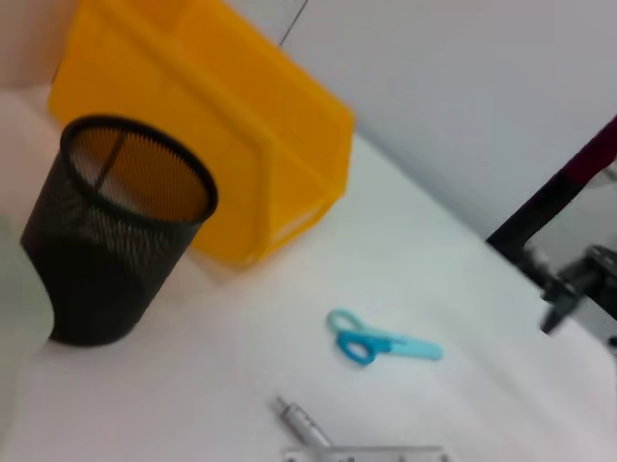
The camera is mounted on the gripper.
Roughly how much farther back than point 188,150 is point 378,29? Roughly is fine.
0.42 m
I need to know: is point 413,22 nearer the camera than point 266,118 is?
no
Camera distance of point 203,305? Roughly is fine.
0.41 m
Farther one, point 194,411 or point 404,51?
point 404,51
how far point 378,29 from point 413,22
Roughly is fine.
0.05 m
